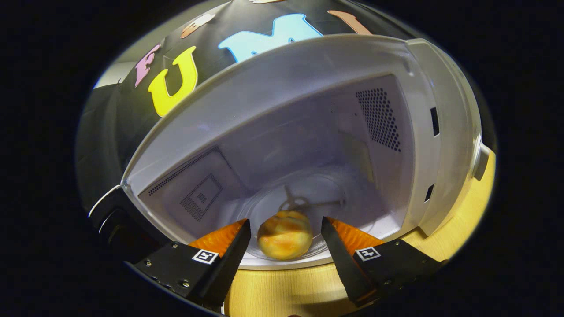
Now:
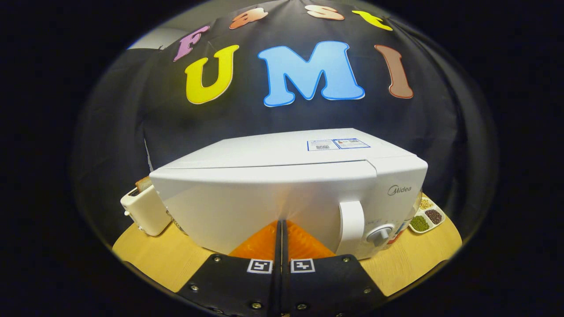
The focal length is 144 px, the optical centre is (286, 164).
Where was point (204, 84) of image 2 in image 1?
[171, 93]
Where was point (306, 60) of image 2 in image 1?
[269, 34]
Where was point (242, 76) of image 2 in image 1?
[207, 71]
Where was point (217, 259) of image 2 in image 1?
on the gripper
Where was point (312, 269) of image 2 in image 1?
on the gripper
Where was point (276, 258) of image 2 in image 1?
on the gripper
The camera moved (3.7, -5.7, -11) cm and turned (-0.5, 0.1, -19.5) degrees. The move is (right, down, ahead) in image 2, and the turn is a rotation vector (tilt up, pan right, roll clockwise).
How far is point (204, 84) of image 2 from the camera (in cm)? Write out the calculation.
Same point in image 1: (171, 93)
Lens distortion: too large to triangulate
Depth ≈ 46.8 cm
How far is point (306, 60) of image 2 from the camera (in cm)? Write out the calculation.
Same point in image 1: (269, 34)
Lens distortion: too large to triangulate
Depth ≈ 37.6 cm
